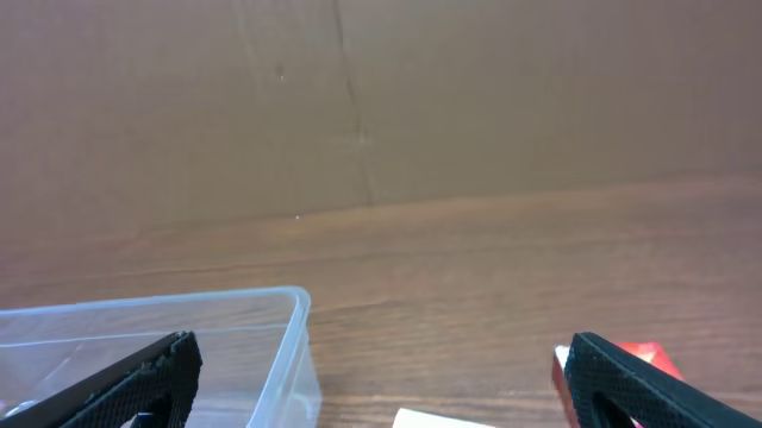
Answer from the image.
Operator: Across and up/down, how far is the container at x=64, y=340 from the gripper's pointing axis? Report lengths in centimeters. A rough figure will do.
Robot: left: 27 cm, down: 16 cm
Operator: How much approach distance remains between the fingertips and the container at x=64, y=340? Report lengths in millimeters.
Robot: approx. 178 mm
